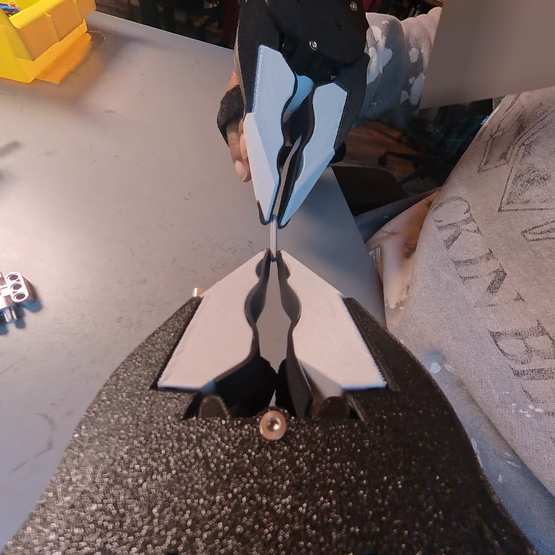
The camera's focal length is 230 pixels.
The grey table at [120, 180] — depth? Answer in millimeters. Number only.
226
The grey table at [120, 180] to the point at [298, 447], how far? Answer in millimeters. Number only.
270
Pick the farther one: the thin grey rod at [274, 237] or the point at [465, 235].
point at [465, 235]
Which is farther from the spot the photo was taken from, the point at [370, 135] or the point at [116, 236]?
point at [370, 135]
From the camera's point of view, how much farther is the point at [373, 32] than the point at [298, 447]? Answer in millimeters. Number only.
177
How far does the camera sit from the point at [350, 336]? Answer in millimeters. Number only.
79
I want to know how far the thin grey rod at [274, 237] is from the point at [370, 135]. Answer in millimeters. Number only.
2466
